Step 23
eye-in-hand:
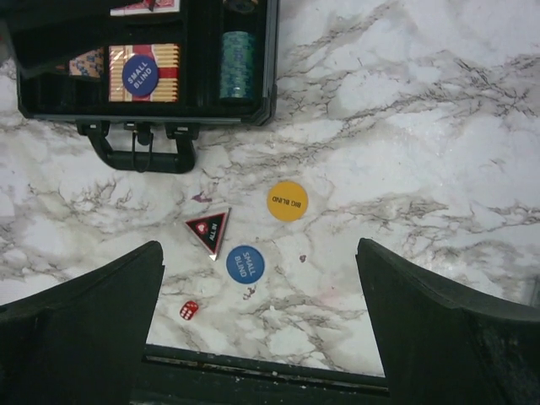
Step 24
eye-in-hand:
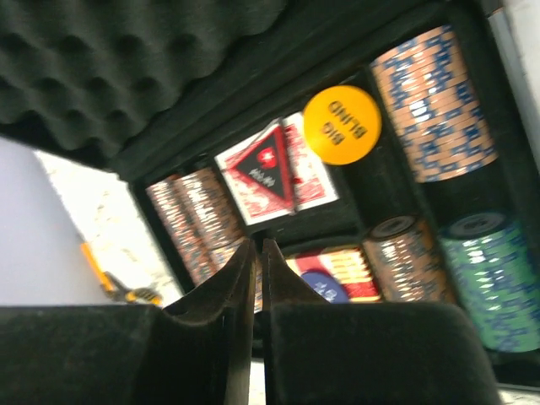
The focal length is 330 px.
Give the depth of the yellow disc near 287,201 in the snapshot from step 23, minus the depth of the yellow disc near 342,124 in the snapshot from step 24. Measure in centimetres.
18.8 cm
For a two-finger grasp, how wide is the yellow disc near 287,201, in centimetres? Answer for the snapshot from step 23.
About 4.9 cm
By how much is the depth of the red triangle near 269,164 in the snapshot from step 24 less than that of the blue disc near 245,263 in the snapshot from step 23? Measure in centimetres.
17.7 cm
